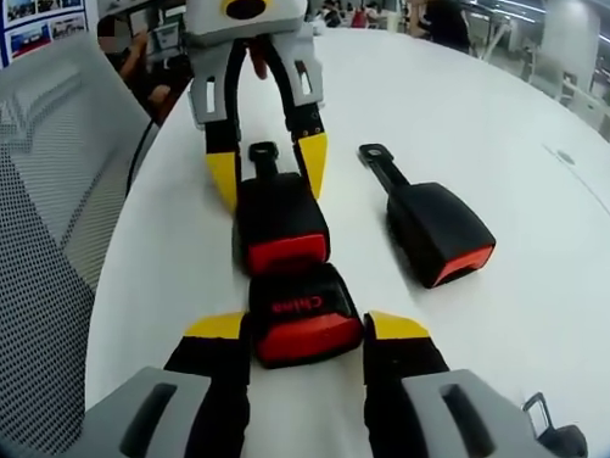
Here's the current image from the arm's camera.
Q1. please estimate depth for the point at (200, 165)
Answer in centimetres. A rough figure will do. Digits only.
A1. 25

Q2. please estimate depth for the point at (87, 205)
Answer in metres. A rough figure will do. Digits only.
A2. 0.18

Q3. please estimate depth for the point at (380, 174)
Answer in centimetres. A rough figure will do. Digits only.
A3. 22

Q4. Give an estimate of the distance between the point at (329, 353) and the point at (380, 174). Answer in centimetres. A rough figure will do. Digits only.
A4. 16

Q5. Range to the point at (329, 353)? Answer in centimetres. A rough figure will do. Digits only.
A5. 11

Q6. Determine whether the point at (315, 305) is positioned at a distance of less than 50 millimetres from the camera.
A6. No

